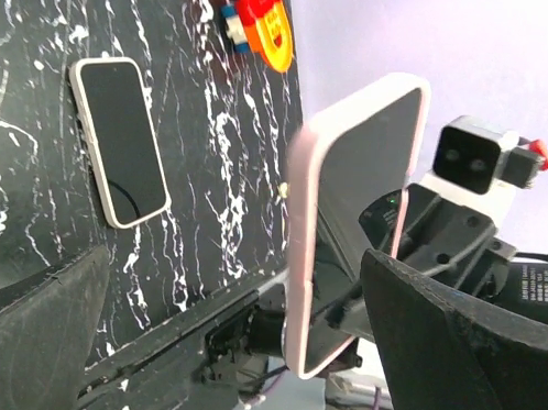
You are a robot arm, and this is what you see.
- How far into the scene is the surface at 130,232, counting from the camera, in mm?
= 406
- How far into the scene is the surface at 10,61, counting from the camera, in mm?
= 304
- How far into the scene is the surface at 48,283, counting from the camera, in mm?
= 103
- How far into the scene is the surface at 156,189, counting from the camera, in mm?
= 424
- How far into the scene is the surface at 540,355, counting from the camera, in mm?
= 66
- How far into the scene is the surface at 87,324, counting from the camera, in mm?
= 126
